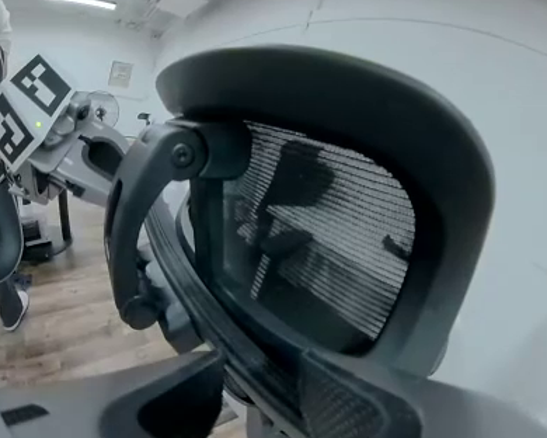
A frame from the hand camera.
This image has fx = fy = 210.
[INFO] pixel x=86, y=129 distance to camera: 18.5 cm
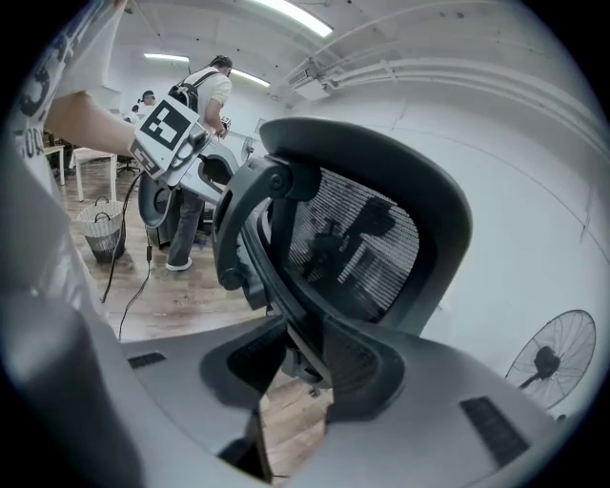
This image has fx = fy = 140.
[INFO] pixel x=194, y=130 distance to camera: 14.3 cm
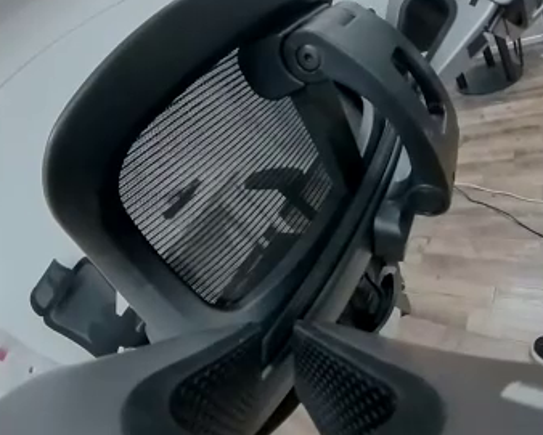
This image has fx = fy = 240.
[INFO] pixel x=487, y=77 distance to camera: 138.8 cm
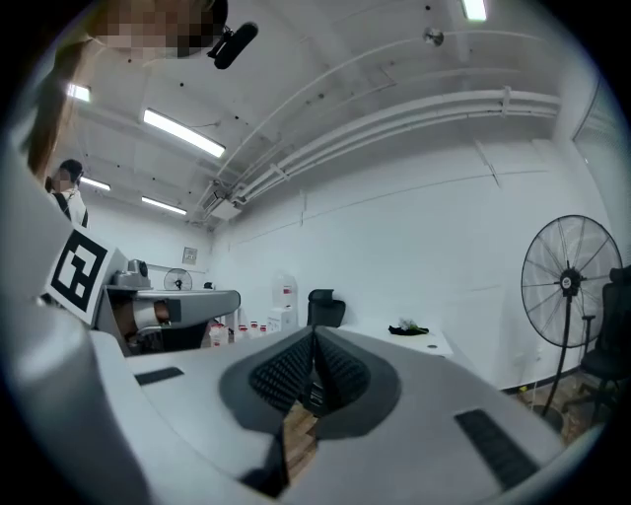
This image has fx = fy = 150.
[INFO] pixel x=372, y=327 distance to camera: 133.5 cm
